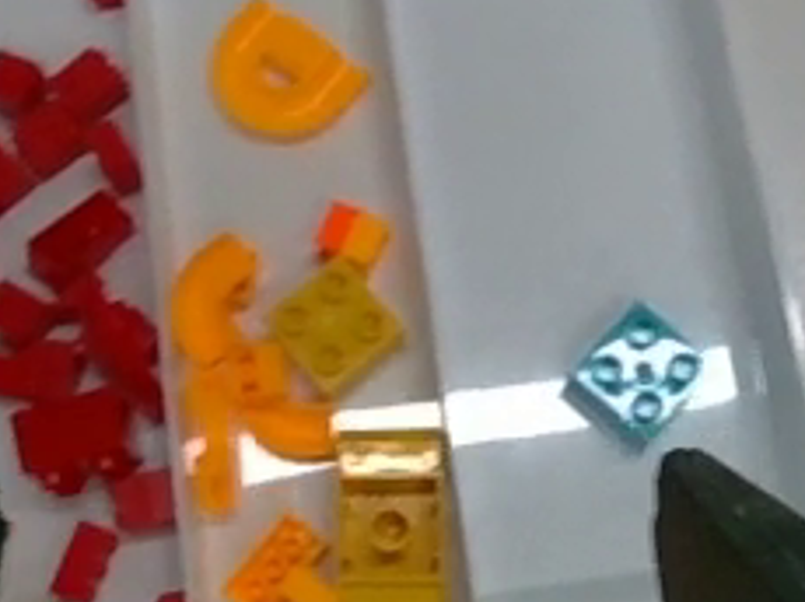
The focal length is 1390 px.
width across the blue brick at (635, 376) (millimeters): 30
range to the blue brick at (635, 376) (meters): 0.41
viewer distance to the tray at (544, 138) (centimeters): 45
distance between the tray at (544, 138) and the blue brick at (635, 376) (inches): 3
